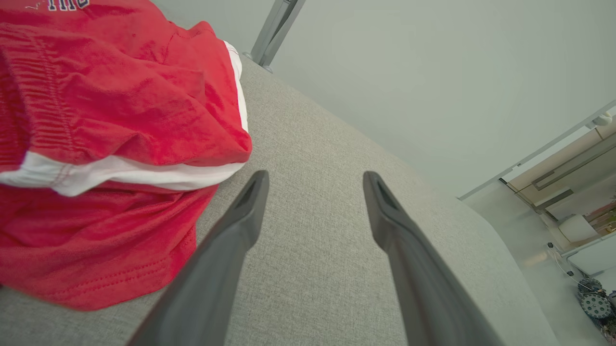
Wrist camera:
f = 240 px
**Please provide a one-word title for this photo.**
Laundry

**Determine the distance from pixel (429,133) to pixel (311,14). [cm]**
51.8

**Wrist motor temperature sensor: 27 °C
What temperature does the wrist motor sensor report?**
The wrist motor sensor reports a temperature of 27 °C.

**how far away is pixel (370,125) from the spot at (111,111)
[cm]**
73.7

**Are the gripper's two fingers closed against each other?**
No, they are apart.

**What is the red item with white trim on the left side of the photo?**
It is a piece of clothing.

